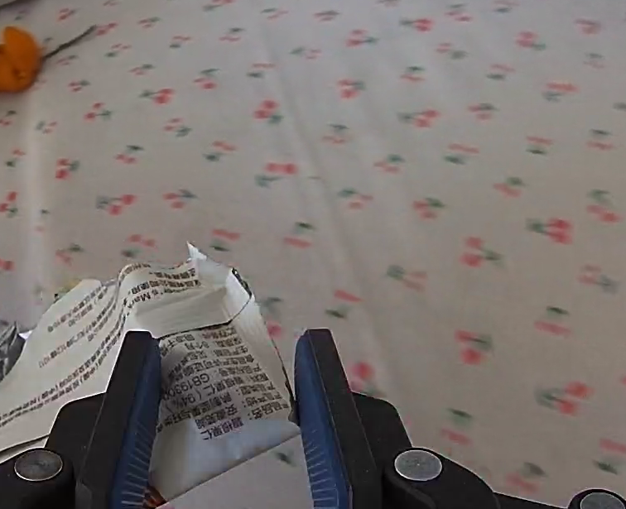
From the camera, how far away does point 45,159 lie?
0.299m

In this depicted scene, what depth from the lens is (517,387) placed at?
0.213 m

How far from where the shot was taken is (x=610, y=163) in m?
0.262

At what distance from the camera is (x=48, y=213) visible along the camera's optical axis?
28.0cm

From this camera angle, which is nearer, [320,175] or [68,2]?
[320,175]

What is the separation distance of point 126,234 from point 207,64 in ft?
0.386

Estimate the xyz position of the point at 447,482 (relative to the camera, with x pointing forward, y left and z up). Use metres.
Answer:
(0.080, -0.020, -0.032)

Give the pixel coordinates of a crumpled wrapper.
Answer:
[143,328]

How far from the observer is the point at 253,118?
0.299 metres

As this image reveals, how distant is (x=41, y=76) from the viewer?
0.338m

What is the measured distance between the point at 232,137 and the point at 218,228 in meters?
0.054

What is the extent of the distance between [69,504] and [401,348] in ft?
0.542

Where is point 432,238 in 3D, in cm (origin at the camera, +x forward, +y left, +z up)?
(25.2, -5.1, 0.6)

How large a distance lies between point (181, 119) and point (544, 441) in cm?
23.1

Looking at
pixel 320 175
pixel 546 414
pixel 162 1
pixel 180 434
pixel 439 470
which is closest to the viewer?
pixel 439 470

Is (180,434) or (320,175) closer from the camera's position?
(180,434)

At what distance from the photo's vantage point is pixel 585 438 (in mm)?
199

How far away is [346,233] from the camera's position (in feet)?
0.844
